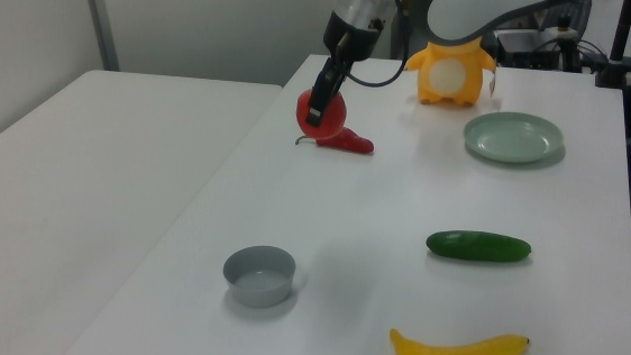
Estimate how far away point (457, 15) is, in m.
0.791
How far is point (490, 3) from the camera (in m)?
0.785
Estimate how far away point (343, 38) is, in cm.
94.4
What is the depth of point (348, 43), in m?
0.945
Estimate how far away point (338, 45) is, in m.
0.954
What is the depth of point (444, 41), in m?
0.825
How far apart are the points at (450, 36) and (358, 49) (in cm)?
16.7
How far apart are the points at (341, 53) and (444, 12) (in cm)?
19.5
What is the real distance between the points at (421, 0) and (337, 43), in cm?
17.1
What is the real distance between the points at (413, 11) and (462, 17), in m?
0.060
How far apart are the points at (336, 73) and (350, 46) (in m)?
0.046
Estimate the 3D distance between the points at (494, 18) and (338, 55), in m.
0.232
